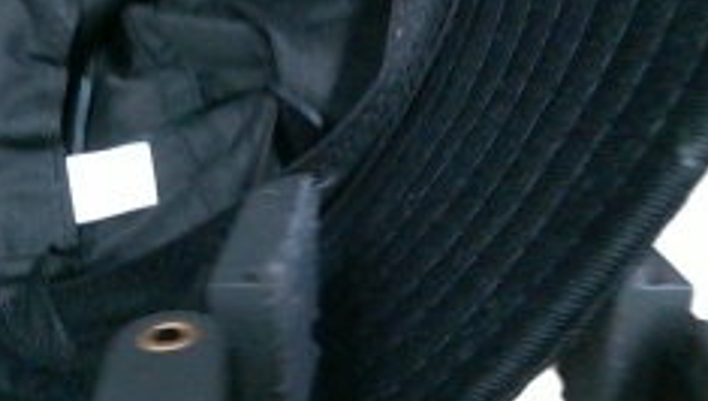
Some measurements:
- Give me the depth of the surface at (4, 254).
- The distance between the lens and the surface at (4, 254) is 8.6 in.
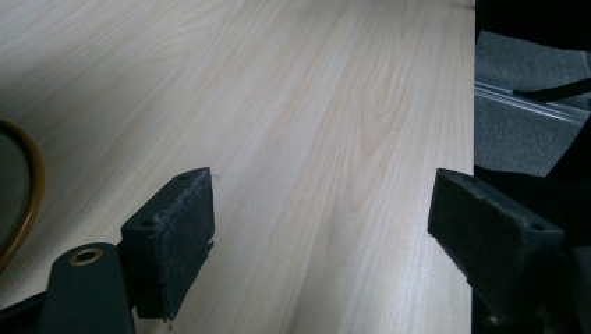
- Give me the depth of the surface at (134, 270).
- The distance between the lens and the surface at (134, 270) is 2.7 in.
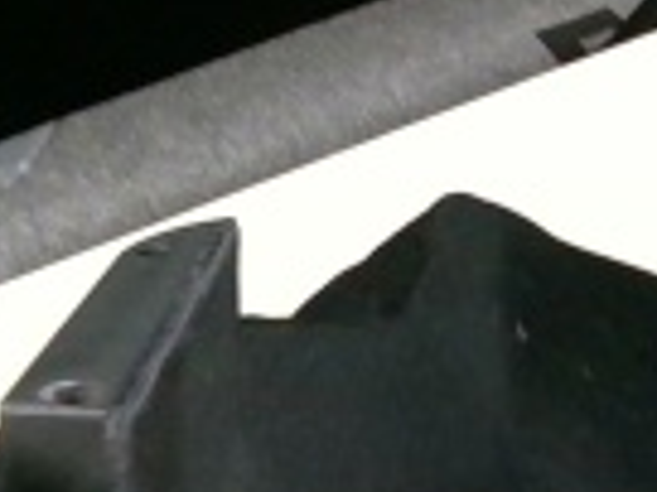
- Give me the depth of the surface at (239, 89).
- The distance between the lens and the surface at (239, 89) is 57.4 in.
